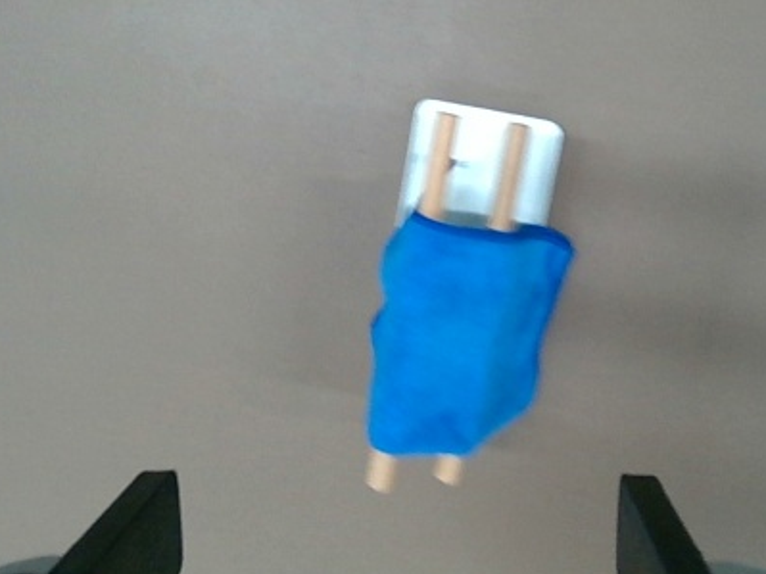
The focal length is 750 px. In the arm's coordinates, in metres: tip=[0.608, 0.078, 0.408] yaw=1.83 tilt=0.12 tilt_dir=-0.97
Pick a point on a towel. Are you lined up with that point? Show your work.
Towel: pixel (471, 292)
Going straight down, the gripper lands at: (484, 279)
Gap right in the image ≈ -0.007 m
Gap up in the image ≈ -0.007 m
Image right, in the arm's axes = (cos(yaw), sin(yaw)) = (cos(1.83), sin(1.83)) = (-0.256, 0.967)
Image up, in the arm's axes = (-sin(yaw), cos(yaw)) = (-0.967, -0.256)
Move = gap right × image right + gap up × image up = -0.007 × (-0.256, 0.967) + (-0.007) × (-0.967, -0.256) = (0.009, -0.005) m
New position = tip + move = (0.608, 0.078) + (0.009, -0.005) = (0.617, 0.073) m
Length of the move = √(0.009² + (-0.005)²) = 0.010 m
Lined up (within 0.02 m)? 0.010 < 0.02, so yes
